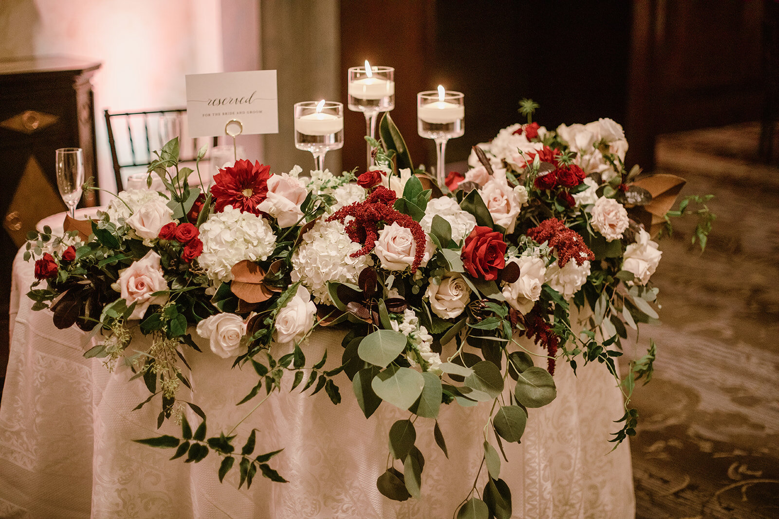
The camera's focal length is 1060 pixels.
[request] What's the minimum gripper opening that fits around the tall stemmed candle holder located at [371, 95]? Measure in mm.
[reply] Roughly 99 mm
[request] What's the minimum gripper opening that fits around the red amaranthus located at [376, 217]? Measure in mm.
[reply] Roughly 153 mm
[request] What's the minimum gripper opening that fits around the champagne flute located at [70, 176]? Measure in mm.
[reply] Roughly 54 mm
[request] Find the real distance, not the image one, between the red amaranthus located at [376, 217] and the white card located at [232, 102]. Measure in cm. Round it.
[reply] Roughly 46 cm
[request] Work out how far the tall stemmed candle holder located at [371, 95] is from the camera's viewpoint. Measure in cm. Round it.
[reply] Roughly 227 cm
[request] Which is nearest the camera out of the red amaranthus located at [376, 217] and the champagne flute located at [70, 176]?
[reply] The red amaranthus
